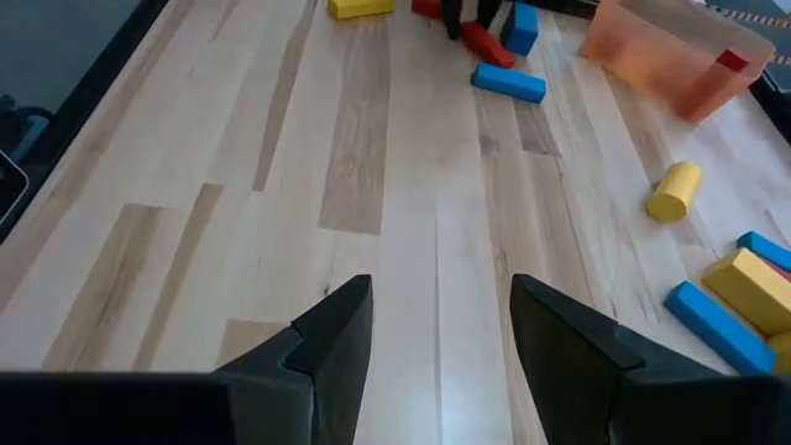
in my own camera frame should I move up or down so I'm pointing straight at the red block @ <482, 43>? Up.
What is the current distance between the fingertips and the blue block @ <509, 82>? 363 mm.
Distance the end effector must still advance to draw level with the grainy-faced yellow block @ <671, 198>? 239 mm.
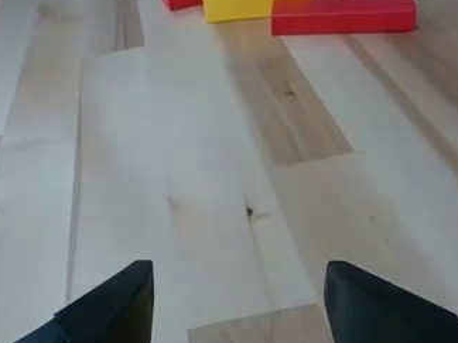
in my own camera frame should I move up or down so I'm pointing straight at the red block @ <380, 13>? Up.
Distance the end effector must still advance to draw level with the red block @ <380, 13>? 212 mm.
